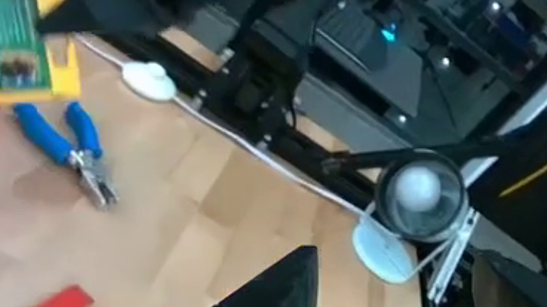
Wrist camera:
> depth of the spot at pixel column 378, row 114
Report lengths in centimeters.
110.8cm
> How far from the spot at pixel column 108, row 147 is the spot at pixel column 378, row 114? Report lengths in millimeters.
704mm
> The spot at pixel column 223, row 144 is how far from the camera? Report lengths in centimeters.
68.0cm
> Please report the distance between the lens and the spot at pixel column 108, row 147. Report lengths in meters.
0.550m
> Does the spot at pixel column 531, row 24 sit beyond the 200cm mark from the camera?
yes
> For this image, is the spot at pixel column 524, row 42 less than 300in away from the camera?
yes
